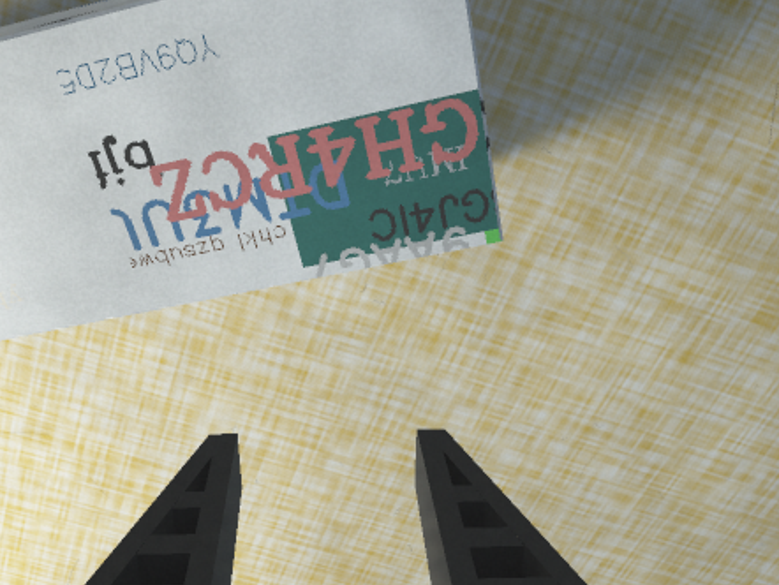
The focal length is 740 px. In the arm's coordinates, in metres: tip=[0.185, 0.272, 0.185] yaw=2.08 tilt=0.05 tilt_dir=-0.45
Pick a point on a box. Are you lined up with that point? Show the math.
Box: at (159, 145)
Where the gripper would land: (336, 212)
Gap right in the image ≈ -0.038 m
Gap up in the image ≈ 0.038 m
Image right, in the arm's axes = (cos(yaw), sin(yaw)) = (cos(2.08), sin(2.08)) = (-0.487, 0.873)
Image up, in the arm's axes = (-sin(yaw), cos(yaw)) = (-0.873, -0.487)
Move = gap right × image right + gap up × image up = -0.038 × (-0.487, 0.873) + 0.038 × (-0.873, -0.487) = (-0.015, -0.052) m
Goal = tip + move = (0.185, 0.272) + (-0.015, -0.052) = (0.170, 0.220) m
Distance to move = √((-0.015)² + (-0.052)²) = 0.054 m
Lined up (within 0.02 m)? 0.054 ≥ 0.02, so no
